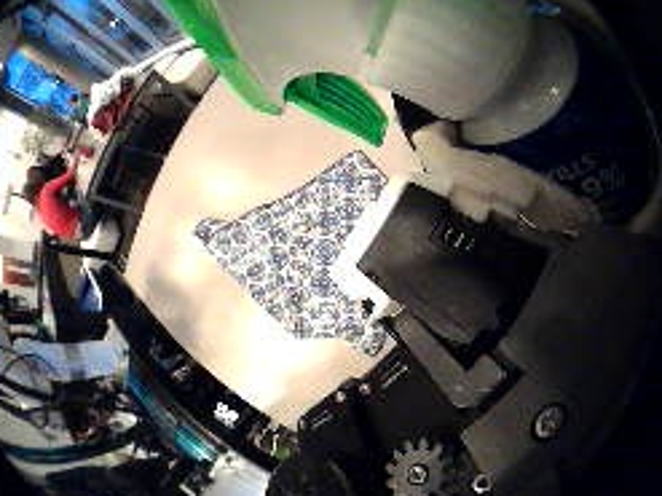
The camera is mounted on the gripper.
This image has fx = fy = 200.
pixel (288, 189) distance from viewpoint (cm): 35.2
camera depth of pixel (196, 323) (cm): 35.2
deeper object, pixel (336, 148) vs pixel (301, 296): pixel (336, 148)
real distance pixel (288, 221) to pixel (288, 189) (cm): 6.7
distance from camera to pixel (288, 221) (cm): 33.0
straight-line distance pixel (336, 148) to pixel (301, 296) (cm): 26.2
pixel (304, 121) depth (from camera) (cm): 36.5
